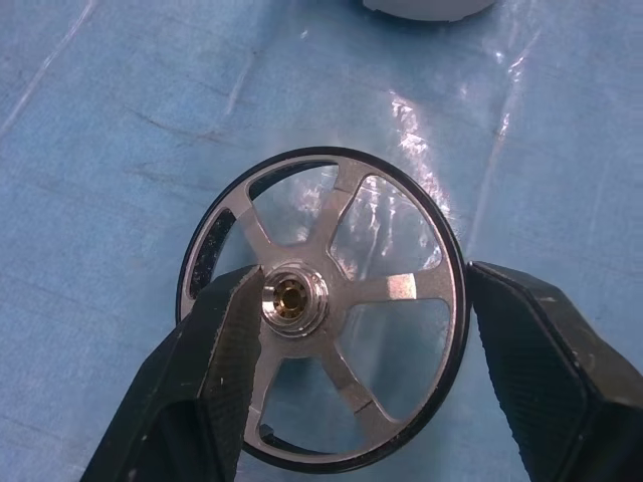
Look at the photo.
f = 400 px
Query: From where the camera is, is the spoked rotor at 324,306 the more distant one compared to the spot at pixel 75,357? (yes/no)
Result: No.
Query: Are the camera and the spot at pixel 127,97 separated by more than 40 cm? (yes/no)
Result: No.
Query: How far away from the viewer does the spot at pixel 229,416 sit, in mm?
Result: Approximately 71 mm.
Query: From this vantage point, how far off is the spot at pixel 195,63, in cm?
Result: Approximately 15.5 cm.
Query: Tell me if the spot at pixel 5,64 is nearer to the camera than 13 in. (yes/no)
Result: Yes.
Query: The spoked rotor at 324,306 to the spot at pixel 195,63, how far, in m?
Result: Approximately 0.115 m.
